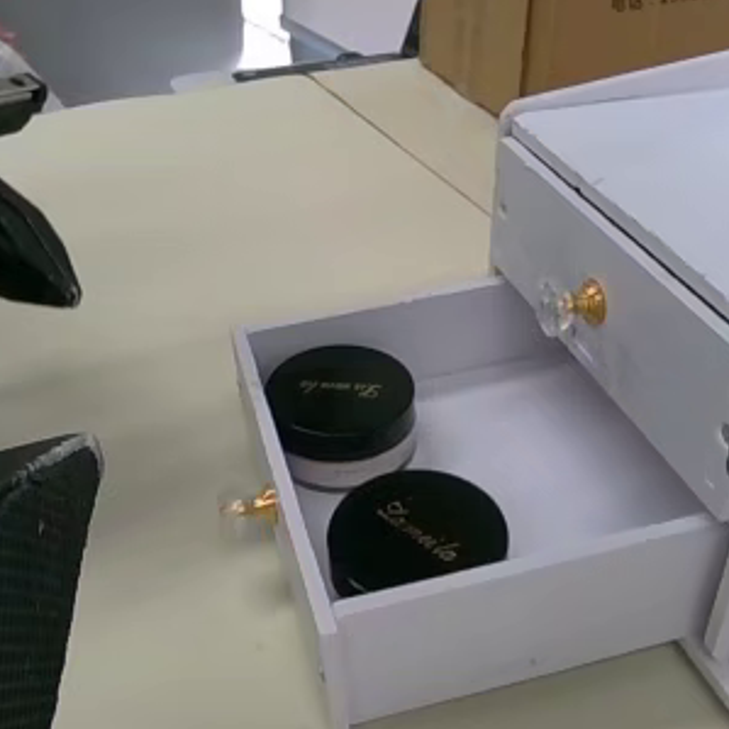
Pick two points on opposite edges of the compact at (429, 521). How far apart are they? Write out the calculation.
True span ≈ 5.0 cm
Opposite edges: (328, 546), (497, 506)
Span in pixels = √((497 - 328)² + (546 - 506)²) = 174 px
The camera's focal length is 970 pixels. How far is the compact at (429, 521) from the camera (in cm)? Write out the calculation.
Distance = focal length × true span / span in pixels = 970 × 5.0 / 174 = 27.9 cm
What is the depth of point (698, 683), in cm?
27.5
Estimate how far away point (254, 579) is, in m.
0.314
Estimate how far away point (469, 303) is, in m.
0.354
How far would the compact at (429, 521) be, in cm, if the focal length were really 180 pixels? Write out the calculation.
Distance = focal length × true span / span in pixels = 180 × 5.0 / 174 = 5.2 cm
